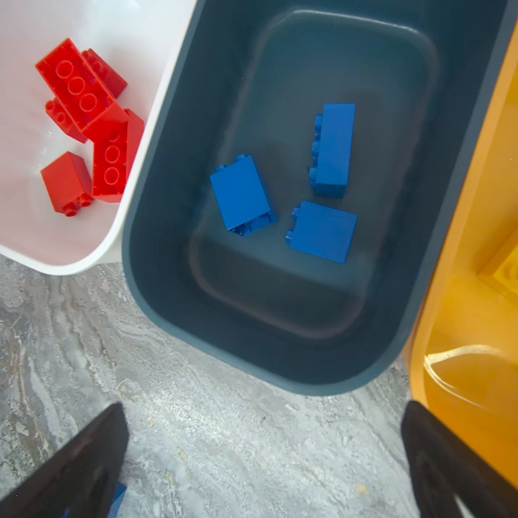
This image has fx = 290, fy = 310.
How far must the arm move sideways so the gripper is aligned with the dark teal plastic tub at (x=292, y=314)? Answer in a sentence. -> Measured sideways from the fingers, the position of the dark teal plastic tub at (x=292, y=314) is 1.0 inches to the right.
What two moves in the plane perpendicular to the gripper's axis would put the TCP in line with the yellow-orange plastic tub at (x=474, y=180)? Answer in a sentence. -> It's 3.9 inches to the right and 2.2 inches up in the gripper's frame.
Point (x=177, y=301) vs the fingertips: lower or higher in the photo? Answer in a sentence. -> In the photo, point (x=177, y=301) appears higher than the fingertips.
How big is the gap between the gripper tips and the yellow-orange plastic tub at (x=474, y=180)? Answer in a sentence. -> The distance separating the yellow-orange plastic tub at (x=474, y=180) from the fingertips is 5.3 inches.
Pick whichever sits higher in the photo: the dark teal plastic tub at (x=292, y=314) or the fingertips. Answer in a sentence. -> The dark teal plastic tub at (x=292, y=314) is higher in the photo.
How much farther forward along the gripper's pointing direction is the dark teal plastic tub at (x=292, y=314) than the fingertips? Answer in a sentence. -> The gripper's remaining advance to be level with the dark teal plastic tub at (x=292, y=314) is 4.2 inches.
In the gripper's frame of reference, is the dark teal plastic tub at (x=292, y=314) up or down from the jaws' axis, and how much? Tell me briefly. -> Shift 1.7 inches down.
